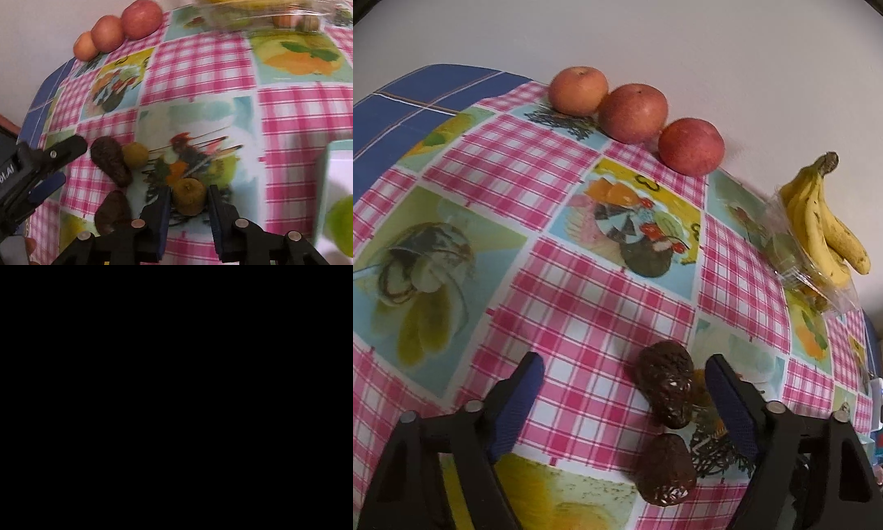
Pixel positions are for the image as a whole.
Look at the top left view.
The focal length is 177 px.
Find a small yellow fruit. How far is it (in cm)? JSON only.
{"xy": [136, 154], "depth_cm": 14.8}
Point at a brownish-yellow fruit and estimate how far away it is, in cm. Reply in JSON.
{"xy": [189, 196], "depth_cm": 11.4}
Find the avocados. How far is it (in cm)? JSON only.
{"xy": [112, 162], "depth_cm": 15.1}
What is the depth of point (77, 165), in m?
0.202
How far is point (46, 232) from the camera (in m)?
0.185
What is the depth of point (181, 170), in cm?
14.8
